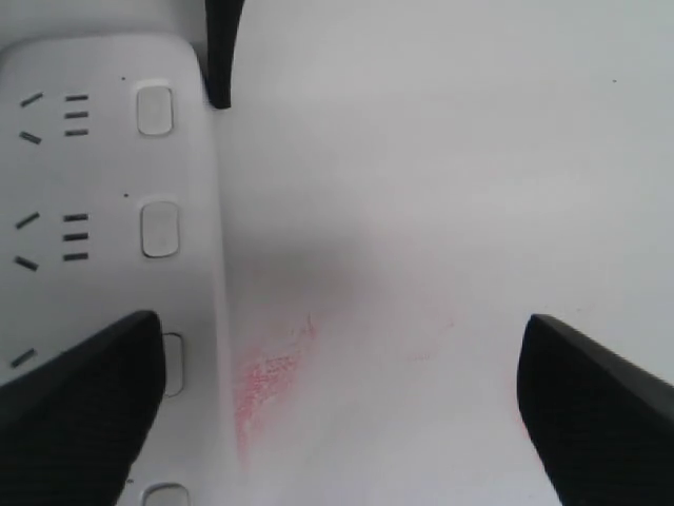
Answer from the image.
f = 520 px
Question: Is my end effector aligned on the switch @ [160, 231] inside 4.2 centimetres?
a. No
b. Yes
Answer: a. No

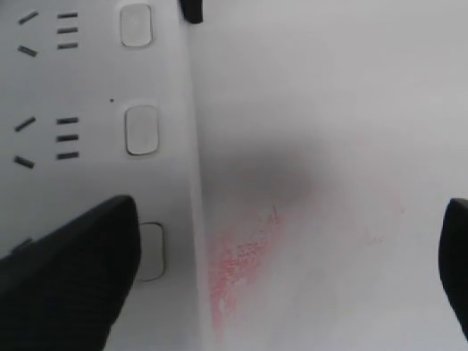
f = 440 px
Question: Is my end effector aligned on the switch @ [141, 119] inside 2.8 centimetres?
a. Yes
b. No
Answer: b. No

